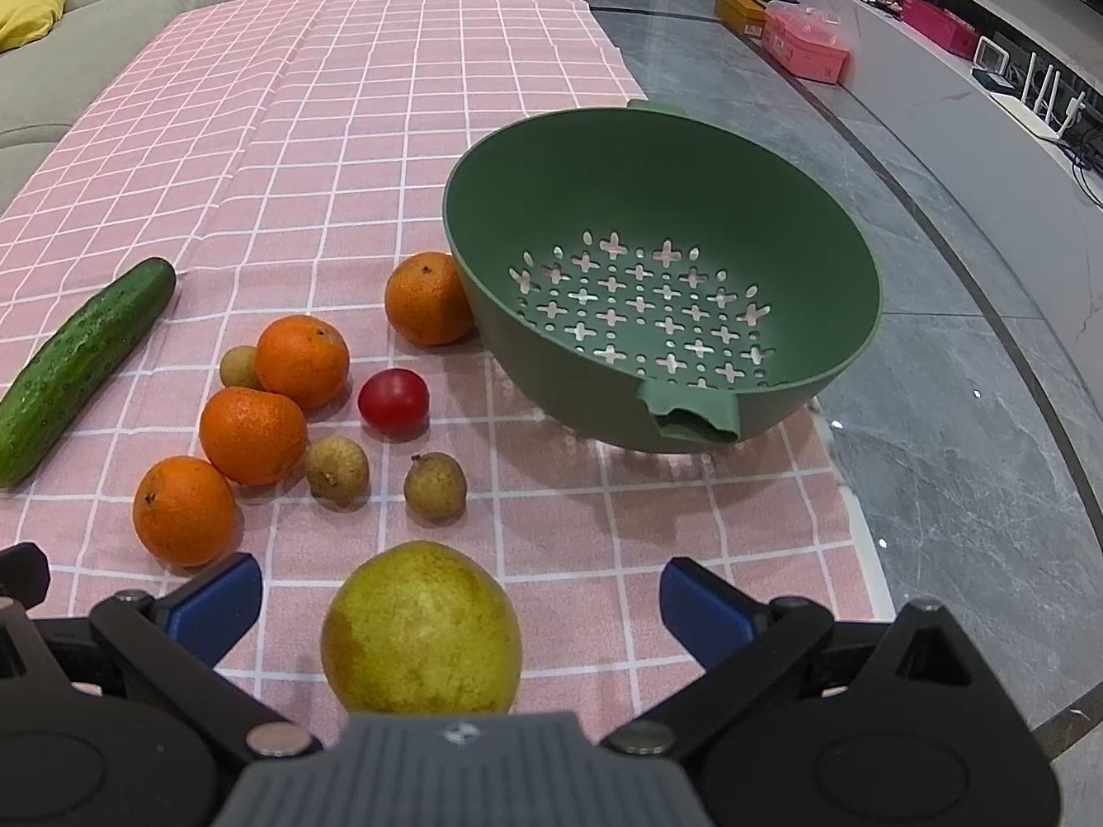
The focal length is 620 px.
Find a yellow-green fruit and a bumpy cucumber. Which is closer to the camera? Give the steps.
Yellow-green fruit: at (419, 635), depth ~ 16.2 cm
Bumpy cucumber: at (43, 400), depth ~ 25.6 cm
Comparison: 16.2 < 25.6
Closer to the camera: yellow-green fruit
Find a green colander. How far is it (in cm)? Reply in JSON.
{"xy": [666, 284], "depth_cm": 32.9}
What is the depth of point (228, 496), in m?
0.231
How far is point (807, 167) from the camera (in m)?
1.167
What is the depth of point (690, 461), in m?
0.262
